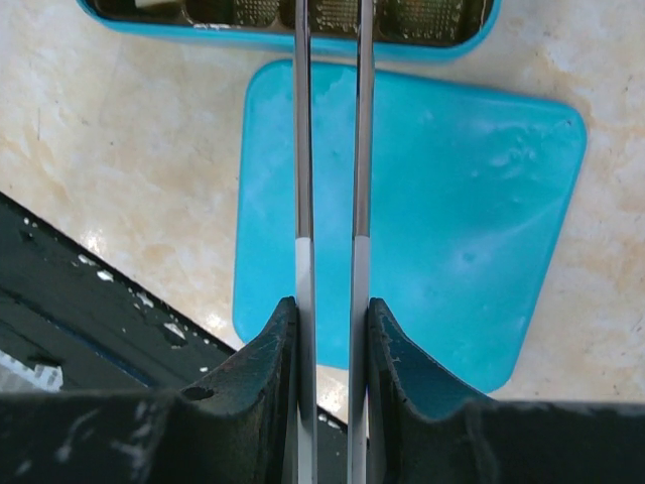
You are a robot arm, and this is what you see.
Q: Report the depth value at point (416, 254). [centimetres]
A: Around 25.5 cm.
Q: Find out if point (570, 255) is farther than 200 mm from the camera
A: Yes.
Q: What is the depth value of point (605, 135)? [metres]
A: Approximately 0.222 m.
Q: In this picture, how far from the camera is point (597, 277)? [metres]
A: Around 0.247 m.
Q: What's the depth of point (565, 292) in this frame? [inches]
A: It's roughly 10.0 in from the lens.
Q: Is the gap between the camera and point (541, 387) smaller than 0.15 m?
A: No.
